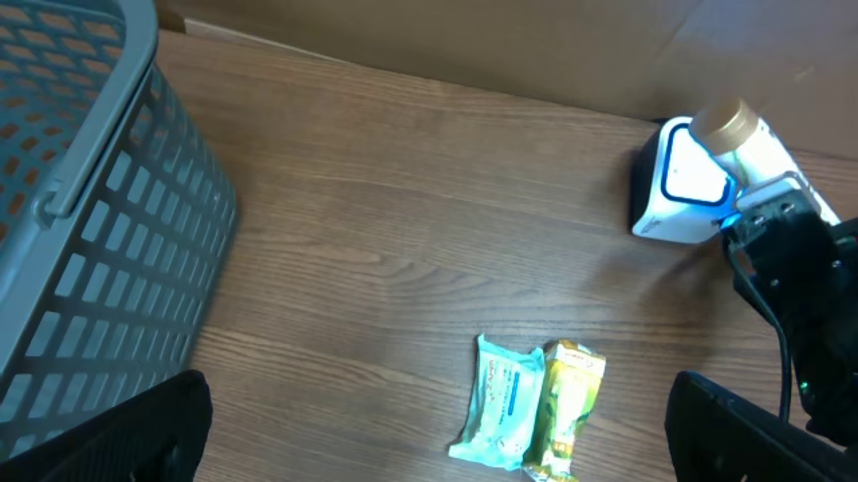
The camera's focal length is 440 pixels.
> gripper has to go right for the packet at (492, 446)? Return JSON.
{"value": true}
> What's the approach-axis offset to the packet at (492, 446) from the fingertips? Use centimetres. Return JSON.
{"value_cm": 22.6}
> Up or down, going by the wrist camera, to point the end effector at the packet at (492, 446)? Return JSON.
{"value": "down"}
